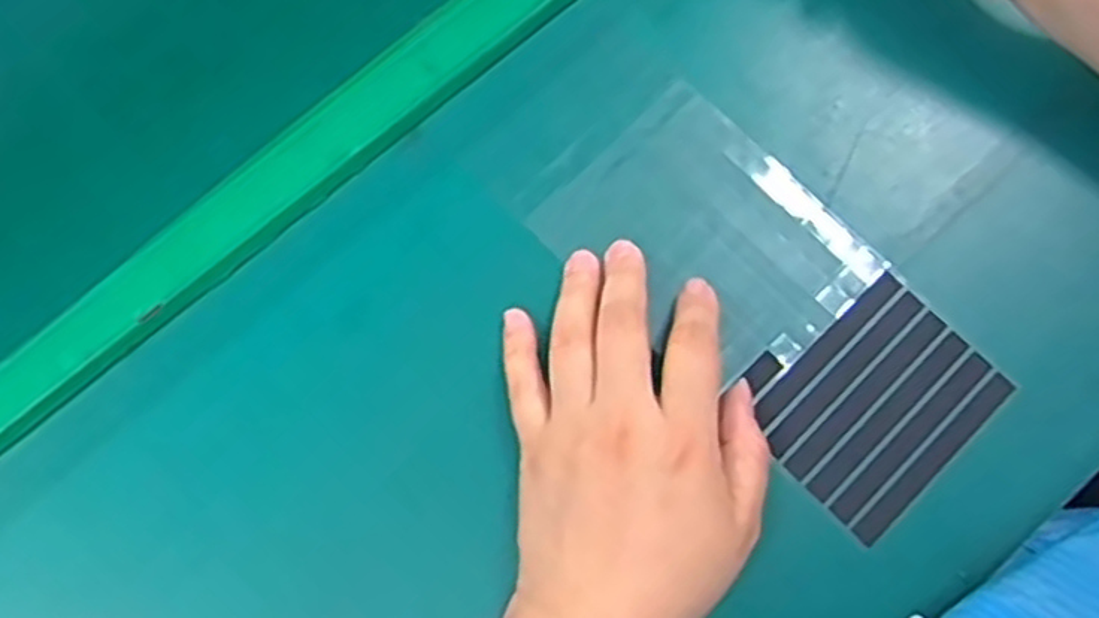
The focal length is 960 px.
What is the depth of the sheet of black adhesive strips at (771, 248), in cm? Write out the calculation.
Endpoints: (600, 151), (938, 472)
Physical size: about 19.4 cm
Size in pixels = sqrt((938 - 600)^2 + (472 - 151)^2) = 466 px
Distance from the camera = focal length * physical size / size in pixels = 960 * 19.4 / 466 = 40.0 cm
